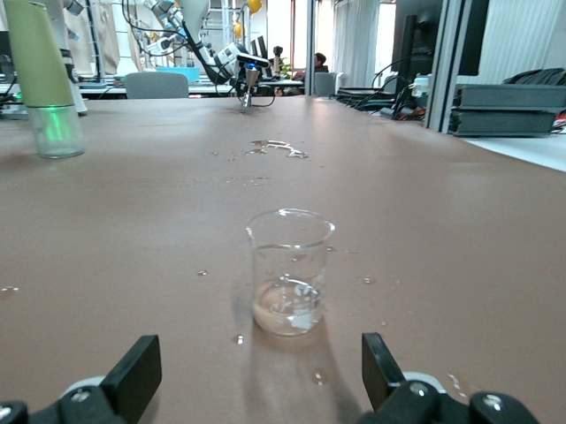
EE-frame delta to the cup @ (287, 238):
0.6 inches to the right, 0.7 inches up, 6.4 inches forward
